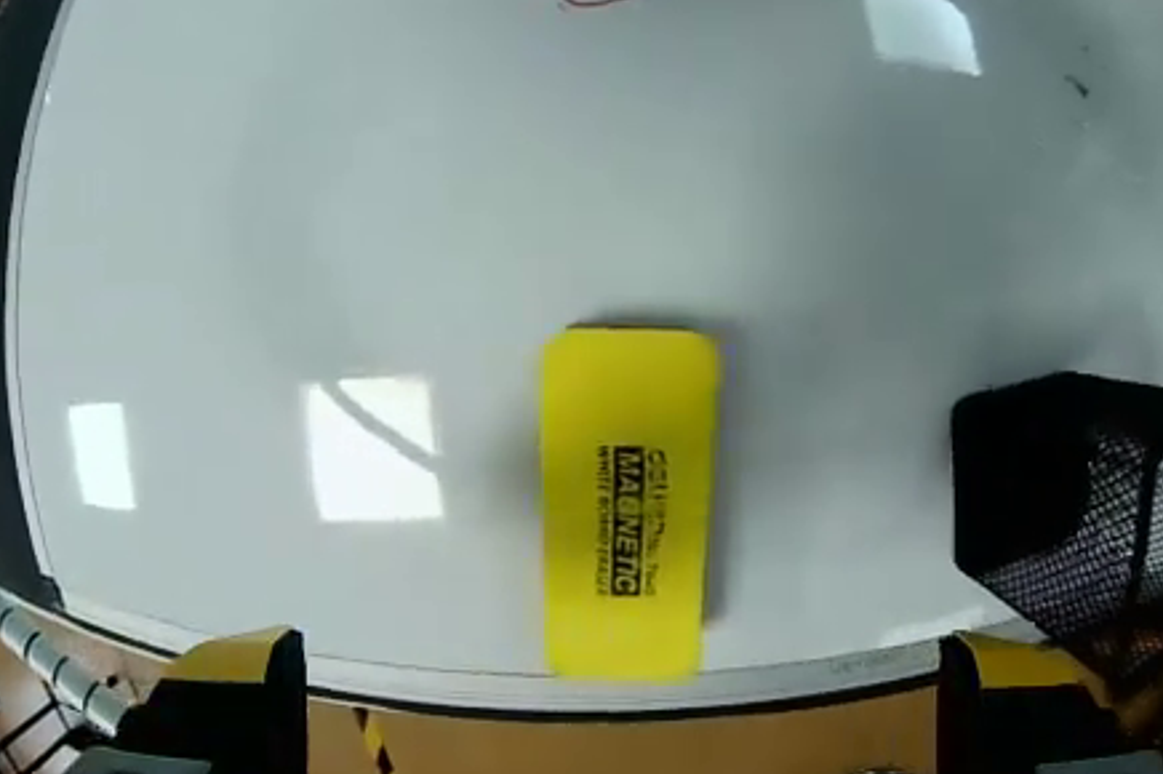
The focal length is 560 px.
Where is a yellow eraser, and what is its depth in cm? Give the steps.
Position in the image: (628, 393)
Edge pixels: (542, 504), (708, 504)
Apparent size = 708 − 542 = 166 px
Physical size ≈ 4.7 cm
Distance = focal length × physical size ÷ apparent size = 560 × 4.7 ÷ 166 = 15.9 cm
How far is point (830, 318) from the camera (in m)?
0.176
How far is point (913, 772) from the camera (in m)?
1.104
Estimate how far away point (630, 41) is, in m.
0.164
